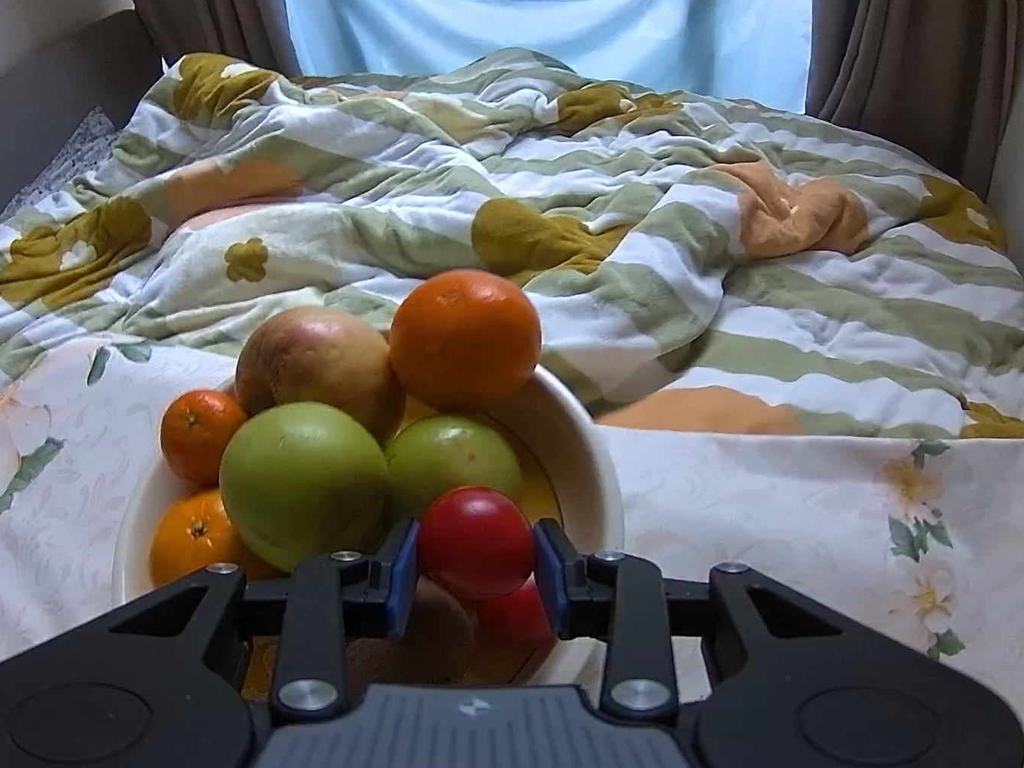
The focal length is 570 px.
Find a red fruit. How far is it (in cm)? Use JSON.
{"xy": [474, 538], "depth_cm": 12.6}
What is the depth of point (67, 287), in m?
0.755
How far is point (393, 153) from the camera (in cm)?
77.6
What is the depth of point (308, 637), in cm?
7.1
